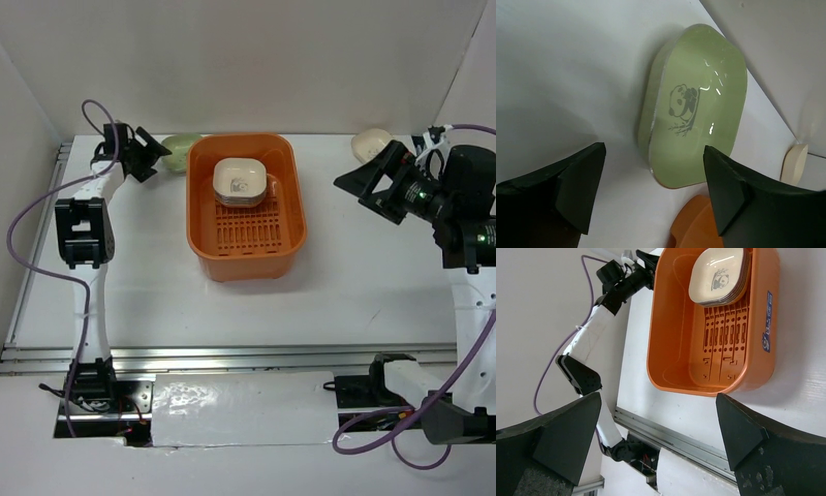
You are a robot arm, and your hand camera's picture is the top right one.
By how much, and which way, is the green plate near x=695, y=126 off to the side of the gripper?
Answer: Around 4.5 centimetres to the right.
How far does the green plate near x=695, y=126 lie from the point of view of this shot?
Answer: I'd say 23.5 centimetres.
